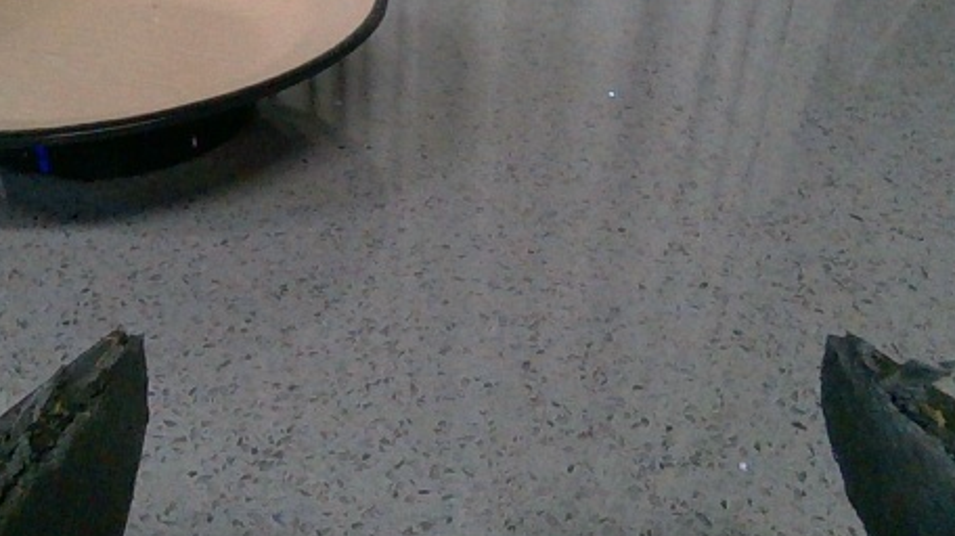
<question>How far forward is the plate at (72, 26), measured from the fingertips along where the gripper points? No need to be exact.</question>
<answer>290 mm</answer>
<question>The gripper must shift which way to line up with the plate at (72, 26), left or right?</question>
<answer>Left</answer>
